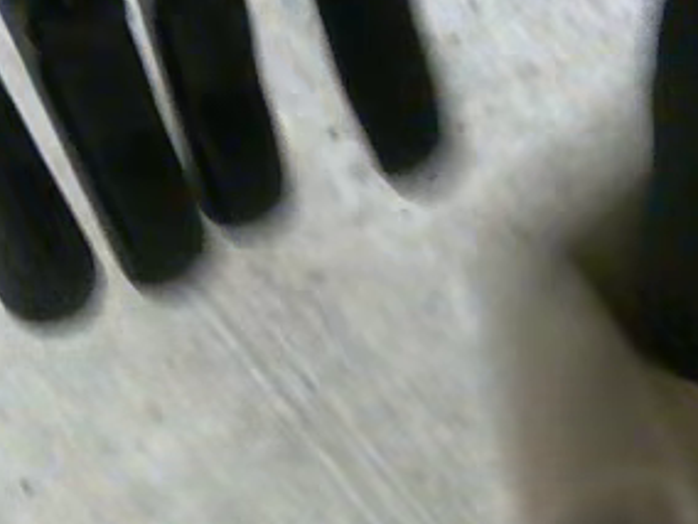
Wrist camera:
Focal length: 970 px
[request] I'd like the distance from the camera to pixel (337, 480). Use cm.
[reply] approximately 47.9 cm
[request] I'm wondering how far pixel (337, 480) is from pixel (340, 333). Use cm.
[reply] approximately 7.9 cm
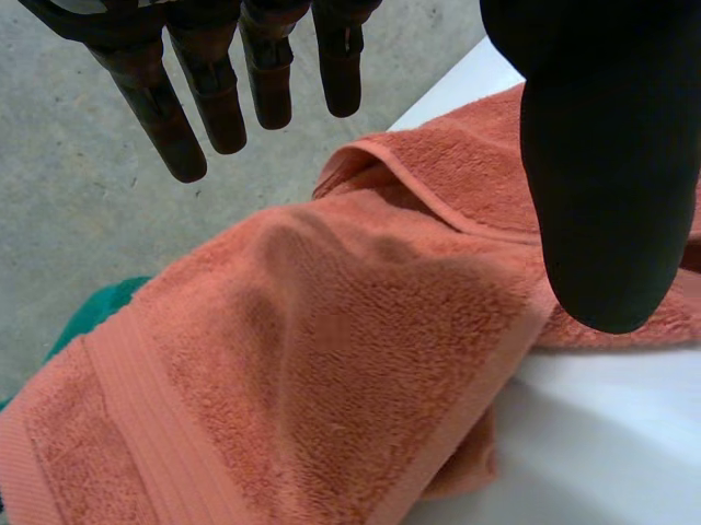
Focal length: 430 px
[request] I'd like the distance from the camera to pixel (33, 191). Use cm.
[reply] approximately 41.8 cm
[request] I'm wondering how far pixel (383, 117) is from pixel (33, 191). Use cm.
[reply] approximately 41.8 cm
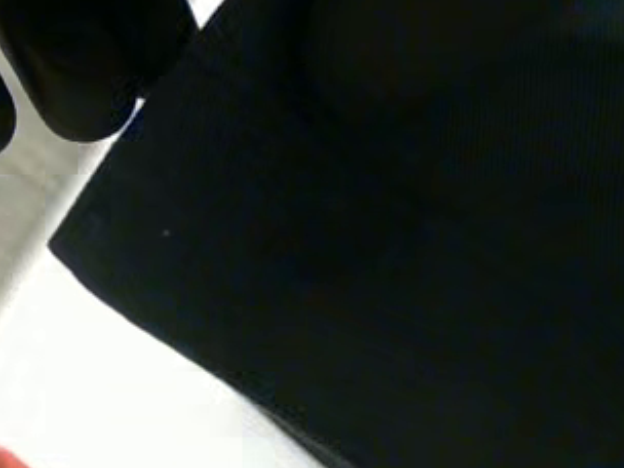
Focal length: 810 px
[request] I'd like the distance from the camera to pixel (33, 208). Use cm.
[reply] approximately 62.3 cm
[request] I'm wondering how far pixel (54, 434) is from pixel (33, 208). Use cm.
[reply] approximately 24.2 cm
